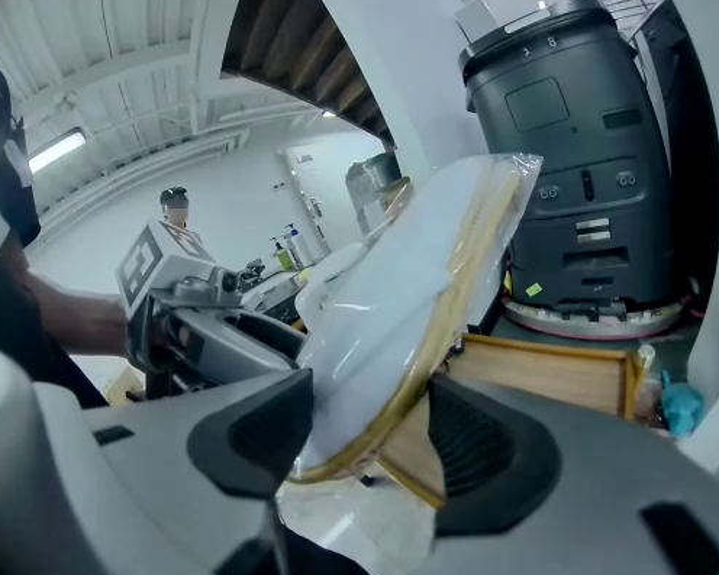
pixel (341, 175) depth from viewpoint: 3339 millimeters
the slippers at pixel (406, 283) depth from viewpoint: 97 millimeters
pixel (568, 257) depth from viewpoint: 491 millimeters
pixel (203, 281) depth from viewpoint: 177 millimeters
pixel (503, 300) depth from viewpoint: 790 millimeters
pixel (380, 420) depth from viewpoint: 88 millimeters
